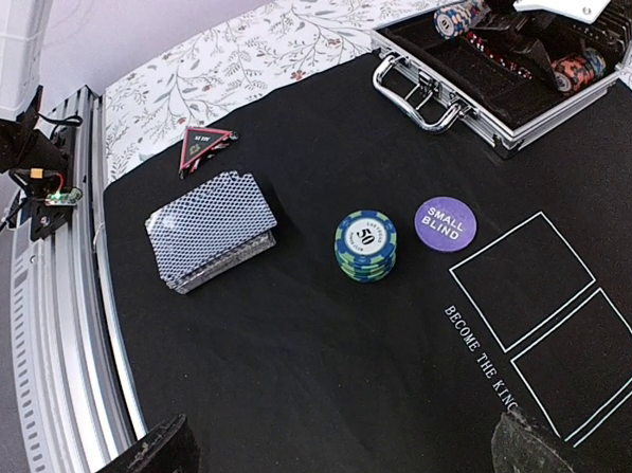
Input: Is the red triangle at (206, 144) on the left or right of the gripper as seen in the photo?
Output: Left
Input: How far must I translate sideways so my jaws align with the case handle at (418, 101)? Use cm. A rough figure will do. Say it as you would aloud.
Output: Seven centimetres to the right
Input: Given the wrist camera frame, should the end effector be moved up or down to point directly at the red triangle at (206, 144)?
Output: Up
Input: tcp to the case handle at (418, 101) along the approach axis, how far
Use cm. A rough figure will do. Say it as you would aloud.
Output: Twenty-nine centimetres
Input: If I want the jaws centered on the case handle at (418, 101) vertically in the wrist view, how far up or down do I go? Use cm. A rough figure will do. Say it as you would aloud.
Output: Eight centimetres up
